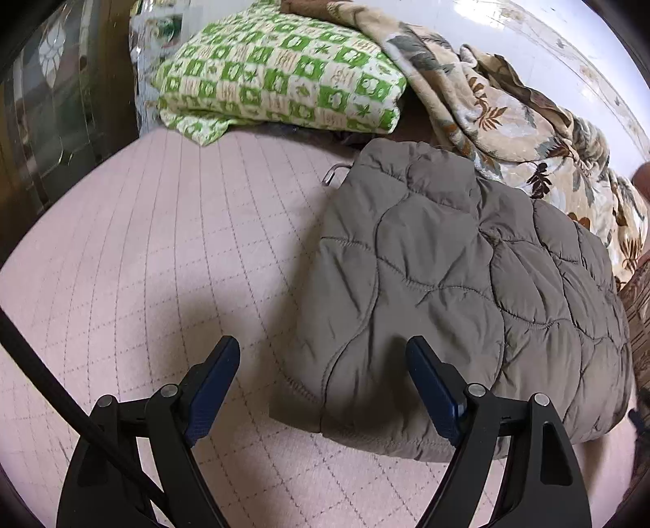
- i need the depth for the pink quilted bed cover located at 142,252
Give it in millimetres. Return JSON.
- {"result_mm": 220}
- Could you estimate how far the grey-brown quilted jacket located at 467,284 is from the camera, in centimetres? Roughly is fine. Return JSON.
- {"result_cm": 14}
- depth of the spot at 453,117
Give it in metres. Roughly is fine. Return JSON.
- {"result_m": 0.30}
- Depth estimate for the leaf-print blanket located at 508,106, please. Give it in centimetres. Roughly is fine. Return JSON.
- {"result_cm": 31}
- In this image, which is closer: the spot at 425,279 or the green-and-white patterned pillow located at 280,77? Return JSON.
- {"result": "spot at 425,279"}
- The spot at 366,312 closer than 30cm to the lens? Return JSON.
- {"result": true}
